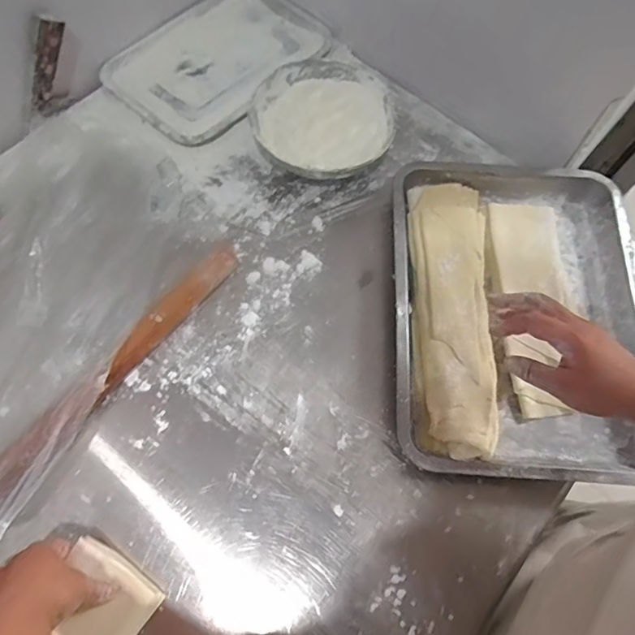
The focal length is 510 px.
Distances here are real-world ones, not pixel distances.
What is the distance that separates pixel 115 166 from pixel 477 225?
47.0cm

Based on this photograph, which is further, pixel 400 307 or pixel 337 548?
pixel 400 307

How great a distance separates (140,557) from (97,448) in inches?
4.66

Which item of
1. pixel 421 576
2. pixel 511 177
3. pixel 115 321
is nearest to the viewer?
pixel 421 576

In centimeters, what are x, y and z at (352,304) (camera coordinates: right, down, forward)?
(4.4, -1.6, 62.3)

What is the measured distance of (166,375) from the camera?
56.8 cm

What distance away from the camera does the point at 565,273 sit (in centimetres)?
64.0

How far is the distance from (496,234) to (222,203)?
36.0cm

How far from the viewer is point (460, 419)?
54.5cm

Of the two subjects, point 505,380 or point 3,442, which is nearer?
point 3,442

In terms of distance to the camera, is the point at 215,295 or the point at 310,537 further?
the point at 215,295

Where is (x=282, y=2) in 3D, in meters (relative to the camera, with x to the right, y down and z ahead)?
(-0.060, -0.533, 0.857)

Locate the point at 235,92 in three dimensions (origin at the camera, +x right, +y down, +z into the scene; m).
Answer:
(-0.124, -0.342, 0.766)

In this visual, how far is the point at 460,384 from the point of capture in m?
0.55

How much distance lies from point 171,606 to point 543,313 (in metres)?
0.44

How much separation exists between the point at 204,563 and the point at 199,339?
236mm

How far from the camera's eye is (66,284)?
57.5 centimetres

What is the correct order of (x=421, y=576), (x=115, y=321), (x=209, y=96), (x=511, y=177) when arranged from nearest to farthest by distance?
(x=421, y=576) < (x=115, y=321) < (x=511, y=177) < (x=209, y=96)

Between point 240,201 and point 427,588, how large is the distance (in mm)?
505

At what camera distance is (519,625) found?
0.44m

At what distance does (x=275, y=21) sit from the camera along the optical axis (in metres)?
0.84

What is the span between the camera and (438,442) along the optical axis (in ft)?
1.76

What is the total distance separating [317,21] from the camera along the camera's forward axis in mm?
829
